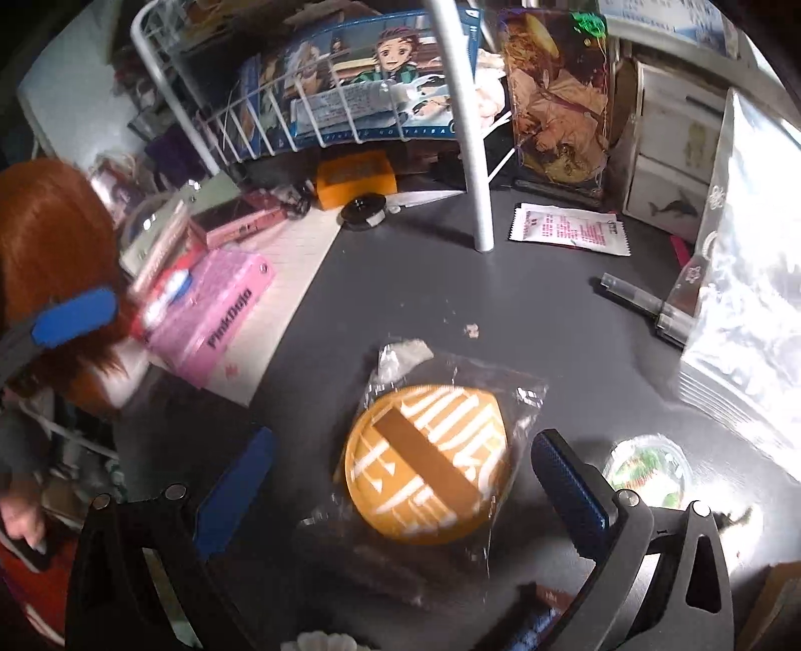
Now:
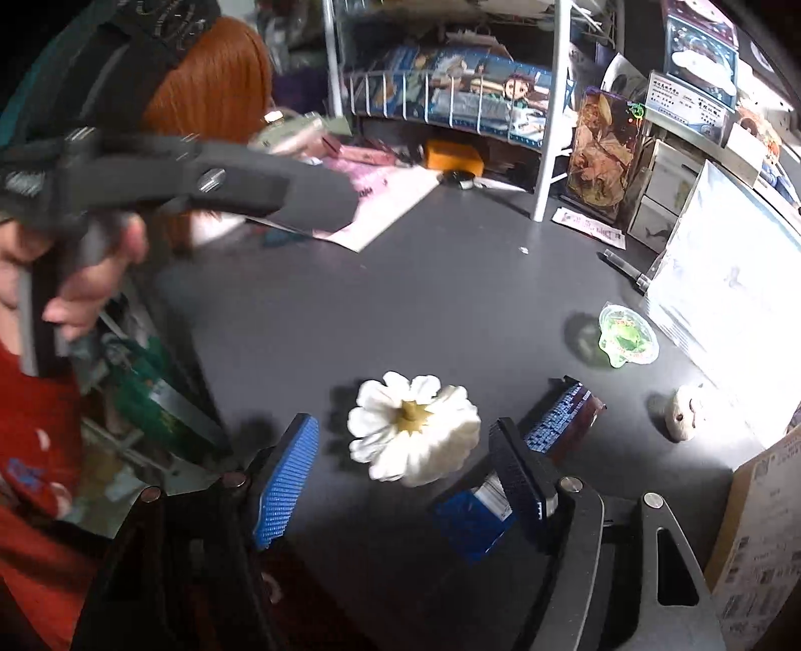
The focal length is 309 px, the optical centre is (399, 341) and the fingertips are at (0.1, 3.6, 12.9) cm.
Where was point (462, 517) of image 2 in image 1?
out of view
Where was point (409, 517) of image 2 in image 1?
out of view
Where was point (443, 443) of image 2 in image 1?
out of view
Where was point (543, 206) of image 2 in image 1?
[489, 223]
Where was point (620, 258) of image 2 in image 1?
[626, 282]
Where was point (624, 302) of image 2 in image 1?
[642, 378]
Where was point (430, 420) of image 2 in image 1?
out of view
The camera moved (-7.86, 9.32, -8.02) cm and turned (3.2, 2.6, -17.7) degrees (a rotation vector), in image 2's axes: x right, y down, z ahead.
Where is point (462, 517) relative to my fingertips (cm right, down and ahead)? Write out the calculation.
Match in image 1: out of view, so can't triangulate
Estimated depth ≈ 11.5 cm
Right of the camera ≈ 2.7 cm
Down from the camera ≈ 7.5 cm
Offset = (right, down, depth) - fingertips = (2.7, 7.5, 11.5) - (0.1, 3.6, 12.9) = (2.6, 3.9, -1.4) cm
Between the fingers? no
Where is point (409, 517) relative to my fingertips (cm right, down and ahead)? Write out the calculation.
Match in image 1: out of view, so can't triangulate
Estimated depth ≈ 12.5 cm
Right of the camera ≈ 0.4 cm
Down from the camera ≈ 8.0 cm
Offset = (right, down, depth) - fingertips = (0.4, 8.0, 12.5) - (0.1, 3.6, 12.9) = (0.3, 4.4, -0.4) cm
Between the fingers? no
